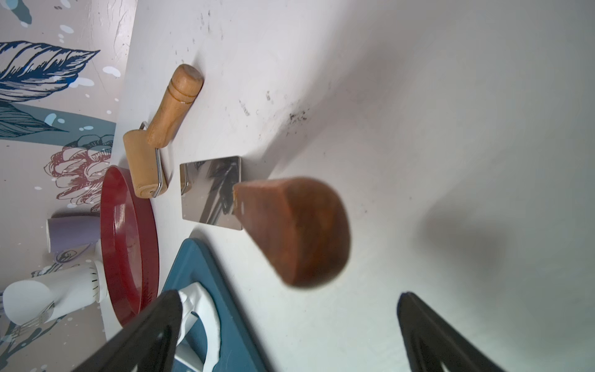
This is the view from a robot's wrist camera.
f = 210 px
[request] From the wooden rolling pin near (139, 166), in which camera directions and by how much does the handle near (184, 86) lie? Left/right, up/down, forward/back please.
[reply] right by 0.103 meters, up by 0.077 meters, back by 0.070 meters
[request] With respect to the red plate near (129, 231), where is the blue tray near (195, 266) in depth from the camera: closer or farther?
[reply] closer
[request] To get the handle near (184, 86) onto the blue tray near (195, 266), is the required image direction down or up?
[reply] down
